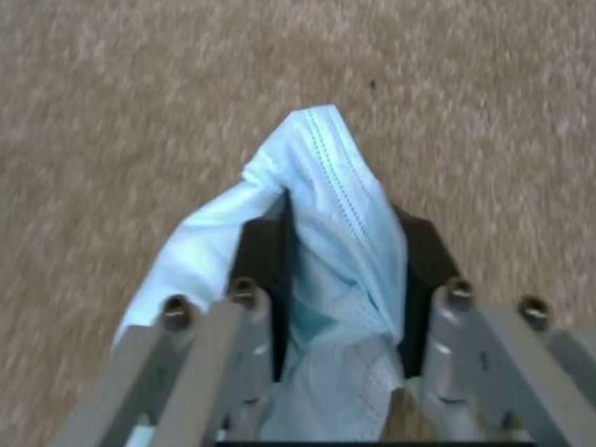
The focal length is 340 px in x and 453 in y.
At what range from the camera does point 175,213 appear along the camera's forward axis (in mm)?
132

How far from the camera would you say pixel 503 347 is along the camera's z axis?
6.4 cm

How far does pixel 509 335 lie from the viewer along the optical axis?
0.066 meters

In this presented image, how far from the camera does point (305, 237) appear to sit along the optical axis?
11.1 centimetres

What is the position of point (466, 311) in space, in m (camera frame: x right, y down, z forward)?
(0.039, 0.015, 0.077)

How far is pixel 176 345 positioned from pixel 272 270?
26 mm

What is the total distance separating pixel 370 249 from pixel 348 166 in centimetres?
2.3

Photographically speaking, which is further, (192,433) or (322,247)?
(322,247)

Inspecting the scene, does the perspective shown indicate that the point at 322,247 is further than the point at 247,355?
Yes

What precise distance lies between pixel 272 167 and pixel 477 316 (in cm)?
7.4

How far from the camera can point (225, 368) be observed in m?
0.063

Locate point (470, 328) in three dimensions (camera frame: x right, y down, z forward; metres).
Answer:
(0.039, 0.018, 0.074)

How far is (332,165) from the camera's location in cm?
11.6

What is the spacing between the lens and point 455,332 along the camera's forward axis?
0.254ft

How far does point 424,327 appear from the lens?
87mm

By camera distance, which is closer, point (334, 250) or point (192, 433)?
point (192, 433)
